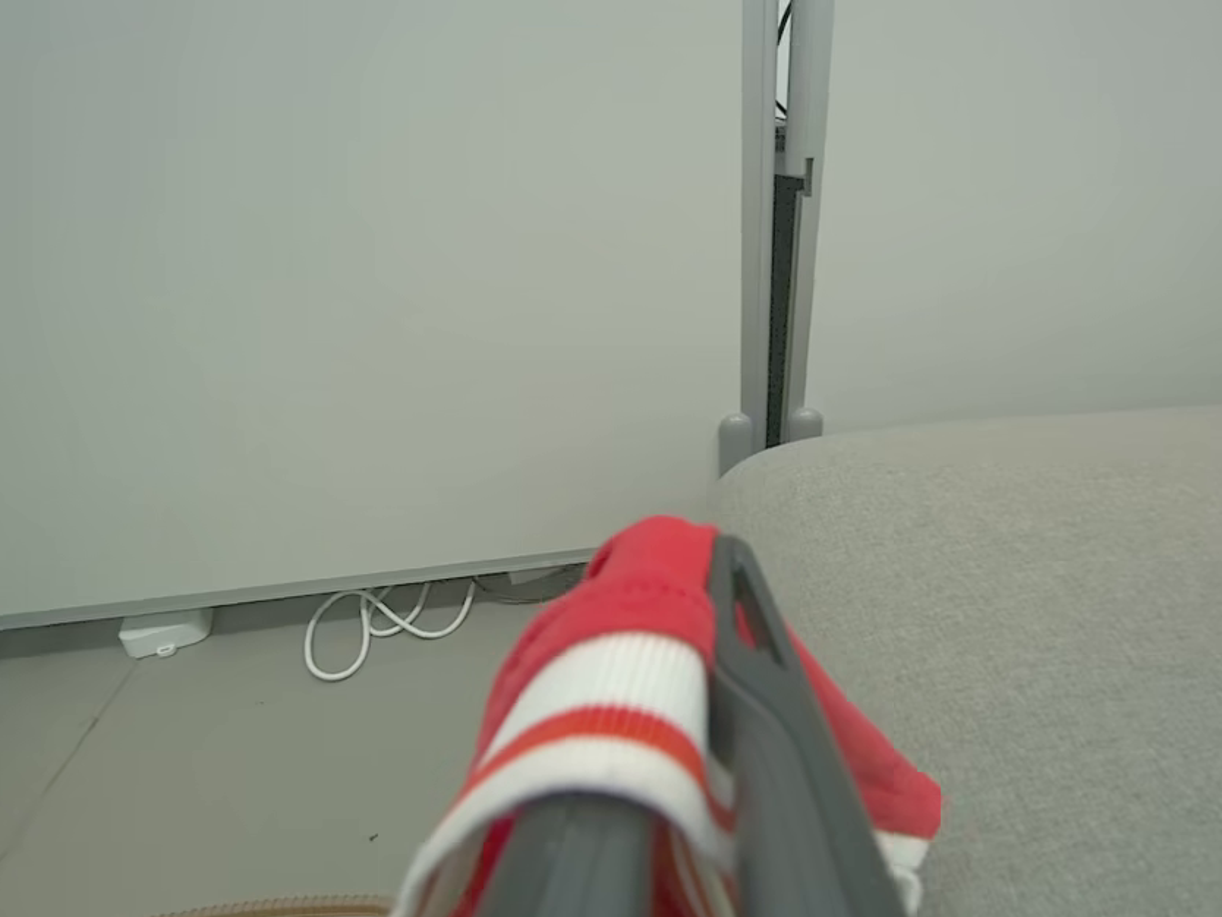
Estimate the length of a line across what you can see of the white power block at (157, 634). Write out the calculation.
Actual size: about 9.9 cm
Endpoints: (121, 639), (209, 629)
Size in pixels = sqrt((209 - 121)^2 + (639 - 629)^2) = 89 px
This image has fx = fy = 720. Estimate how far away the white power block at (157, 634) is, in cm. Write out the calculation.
Depth = focal length * actual size / size in pixels = 720 * 9.9 / 89 = 80.1 cm
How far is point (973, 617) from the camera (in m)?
0.339
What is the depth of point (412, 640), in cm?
85.9
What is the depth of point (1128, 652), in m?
0.309
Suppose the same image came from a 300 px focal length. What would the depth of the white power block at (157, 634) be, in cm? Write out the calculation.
Depth = focal length * actual size / size in pixels = 300 * 9.9 / 89 = 33.4 cm
